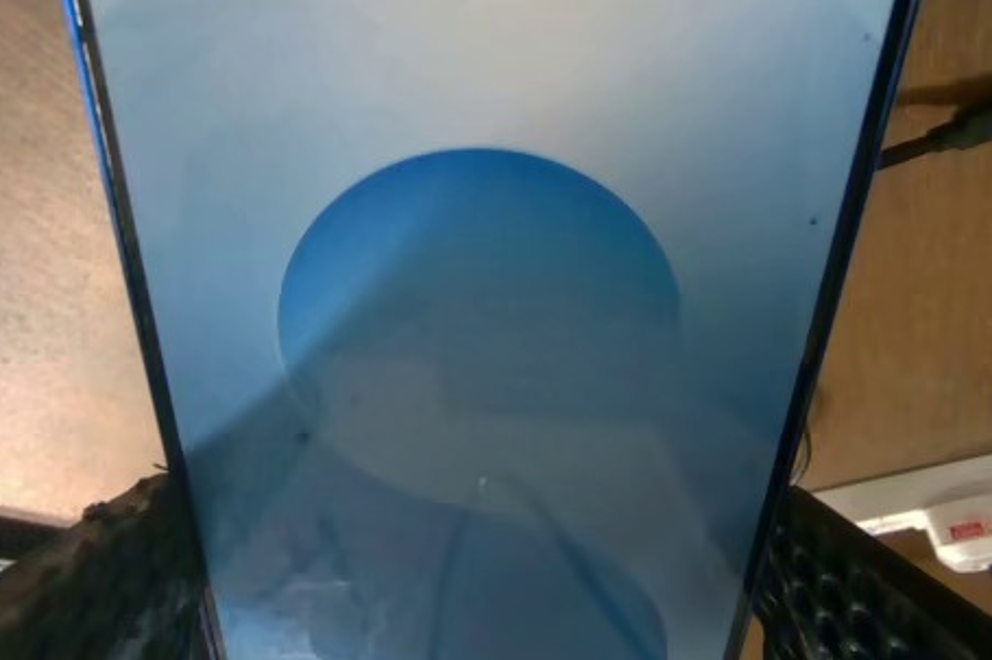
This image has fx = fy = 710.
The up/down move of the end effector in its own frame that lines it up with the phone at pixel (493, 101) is 57 mm up.
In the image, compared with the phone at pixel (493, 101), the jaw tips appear lower.
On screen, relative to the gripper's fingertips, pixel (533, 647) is lower.
